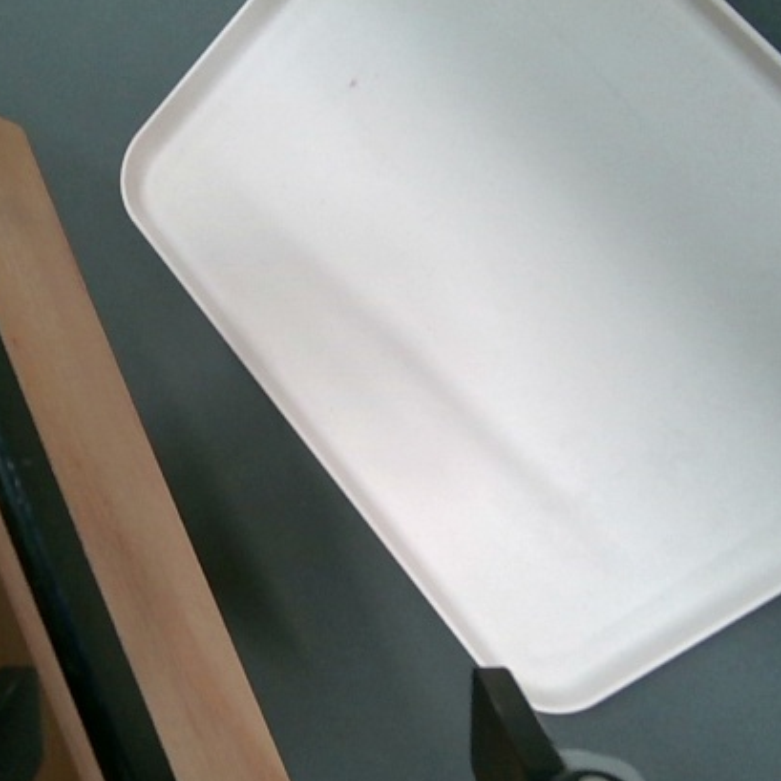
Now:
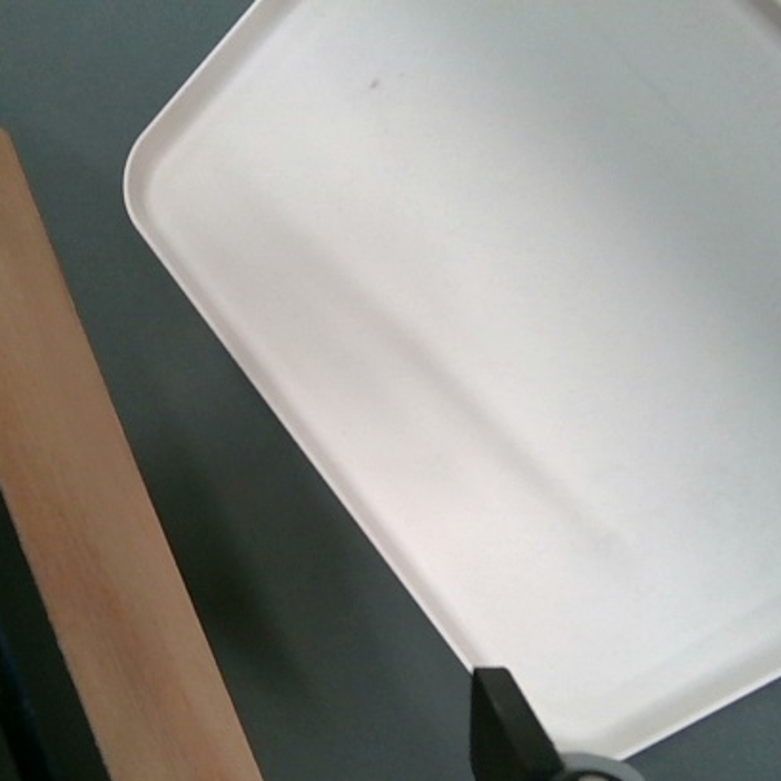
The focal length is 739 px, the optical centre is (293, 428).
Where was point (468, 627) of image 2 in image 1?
[450, 589]
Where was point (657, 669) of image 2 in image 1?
[624, 619]
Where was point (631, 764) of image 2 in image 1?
[602, 709]
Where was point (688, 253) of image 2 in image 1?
[643, 233]
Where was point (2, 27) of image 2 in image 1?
[3, 34]
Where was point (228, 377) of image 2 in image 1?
[222, 359]
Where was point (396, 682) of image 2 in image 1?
[384, 641]
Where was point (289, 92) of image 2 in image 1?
[274, 92]
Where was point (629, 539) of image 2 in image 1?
[595, 499]
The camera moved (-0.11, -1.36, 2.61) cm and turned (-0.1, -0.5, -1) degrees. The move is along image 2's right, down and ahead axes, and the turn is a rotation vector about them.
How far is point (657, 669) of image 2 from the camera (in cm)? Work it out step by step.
Same point in image 1: (624, 619)
Lens distortion: small
Corrected for the turn = (624, 619) rotated by (0.1, 0.5, 1) degrees = (628, 624)
Parallax in y = 624 − 669 = -45 px
Pixels from centre = 624 − 428 = 196 px
Depth = (focal length × move down − pixels from centre × move ahead) ÷ parallax = (739 × (-1.36) − 196 × 2.61) ÷ (-45) = (-1005.04 − 511.56) ÷ (-45) = -1516.6 ÷ (-45) = 33.7 cm
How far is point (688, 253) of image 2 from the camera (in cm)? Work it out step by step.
Same point in image 1: (643, 233)
Lens distortion: small
Corrected for the turn = (643, 233) rotated by (0.1, 0.5, 1) degrees = (654, 237)
Parallax in x = 654 − 688 = -34 px
Pixels from centre = 654 − 293 = 361 px
Depth = (focal length × move right − pixels from centre × move ahead) ÷ parallax = (739 × (-0.11) − 361 × 2.61) ÷ (-34) = (-81.29 − 942.21) ÷ (-34) = -1023.5 ÷ (-34) = 30.1 cm
